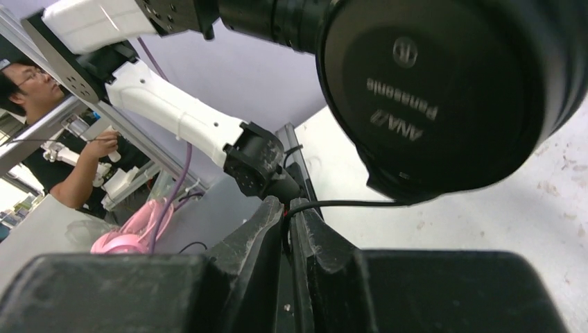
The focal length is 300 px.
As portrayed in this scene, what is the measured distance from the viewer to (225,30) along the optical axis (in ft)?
2.08

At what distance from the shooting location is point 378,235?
1.210ft

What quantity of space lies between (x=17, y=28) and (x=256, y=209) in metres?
0.50

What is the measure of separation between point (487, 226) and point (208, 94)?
607mm

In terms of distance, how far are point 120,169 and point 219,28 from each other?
1006mm

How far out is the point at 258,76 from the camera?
0.70m

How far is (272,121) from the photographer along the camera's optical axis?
76.4 centimetres

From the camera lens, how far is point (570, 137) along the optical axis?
30.5 cm

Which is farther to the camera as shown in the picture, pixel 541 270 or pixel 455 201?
pixel 455 201

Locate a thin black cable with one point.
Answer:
(347, 204)

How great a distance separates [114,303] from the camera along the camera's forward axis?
0.097 feet

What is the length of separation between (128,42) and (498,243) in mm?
522

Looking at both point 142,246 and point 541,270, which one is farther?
point 142,246

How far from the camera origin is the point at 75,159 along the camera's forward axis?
119.3 centimetres

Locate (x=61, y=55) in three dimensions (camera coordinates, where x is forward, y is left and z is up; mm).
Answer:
(377, 293, 141)

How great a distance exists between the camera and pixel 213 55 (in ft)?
2.16

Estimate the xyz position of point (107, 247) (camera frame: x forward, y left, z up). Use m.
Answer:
(0.656, 0.406, -0.179)

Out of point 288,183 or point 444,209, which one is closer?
point 444,209
